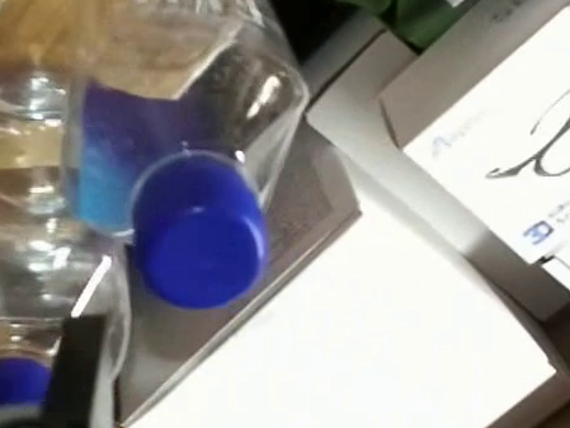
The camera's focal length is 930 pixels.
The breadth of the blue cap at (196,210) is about 2.7 cm.
